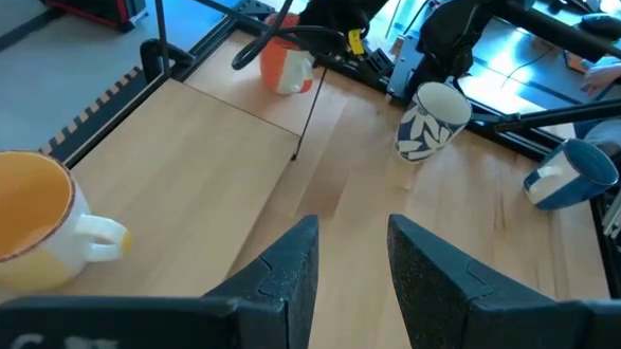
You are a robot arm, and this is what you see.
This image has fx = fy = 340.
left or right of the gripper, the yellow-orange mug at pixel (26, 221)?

left

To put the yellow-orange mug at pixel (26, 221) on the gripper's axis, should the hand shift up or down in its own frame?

down

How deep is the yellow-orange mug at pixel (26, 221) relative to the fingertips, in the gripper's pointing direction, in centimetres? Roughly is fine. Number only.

13

